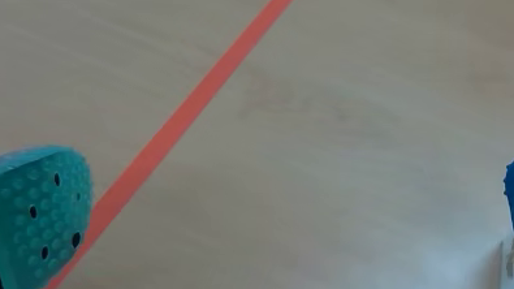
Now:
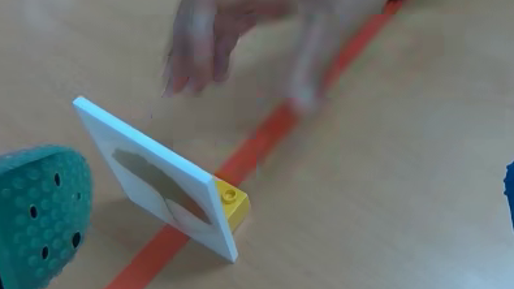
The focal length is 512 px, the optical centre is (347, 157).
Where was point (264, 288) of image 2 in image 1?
out of view
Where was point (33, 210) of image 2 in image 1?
on the gripper
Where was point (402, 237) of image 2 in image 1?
[260, 263]
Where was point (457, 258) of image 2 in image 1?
[311, 274]
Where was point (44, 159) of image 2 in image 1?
on the gripper
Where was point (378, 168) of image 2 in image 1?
[233, 203]
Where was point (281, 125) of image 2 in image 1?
[138, 175]
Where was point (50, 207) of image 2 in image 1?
on the gripper
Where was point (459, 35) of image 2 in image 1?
[302, 75]
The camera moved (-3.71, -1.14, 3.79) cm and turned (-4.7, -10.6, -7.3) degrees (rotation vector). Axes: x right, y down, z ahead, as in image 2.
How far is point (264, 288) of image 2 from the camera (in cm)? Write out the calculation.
Same point in image 1: out of view, so can't triangulate
Estimated depth: about 31.5 cm
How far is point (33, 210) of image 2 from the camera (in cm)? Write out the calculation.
Same point in image 1: it moves with the camera, so can't triangulate
Estimated depth: about 9.4 cm
